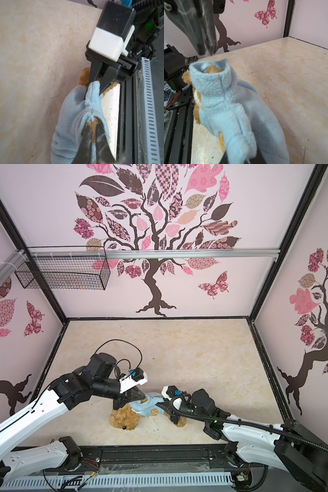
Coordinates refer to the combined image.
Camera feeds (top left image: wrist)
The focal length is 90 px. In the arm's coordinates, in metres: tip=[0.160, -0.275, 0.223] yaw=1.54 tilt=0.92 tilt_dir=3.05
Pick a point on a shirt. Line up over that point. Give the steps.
Shirt: pixel (74, 113)
Where the gripper would land: (86, 127)
Offset right in the picture: about -0.026 m
Offset up in the picture: about 0.021 m
Picture right, in the arm's axes = (cos(yaw), sin(yaw)) = (cos(1.54), sin(1.54)) = (0.031, 1.000)
Picture up, in the arm's axes = (-sin(yaw), cos(yaw)) = (-1.000, 0.031)
Move = offset right * picture right + offset up * picture up = -0.026 * (0.031, 1.000) + 0.021 * (-1.000, 0.031) = (-0.022, -0.025) m
New position = tip + move = (0.160, -0.275) + (-0.022, -0.025) = (0.138, -0.300) m
Length of the move = sqrt((-0.022)^2 + (-0.025)^2) = 0.033 m
Lined up before the move (within 0.02 m)? 0.033 >= 0.02, so no
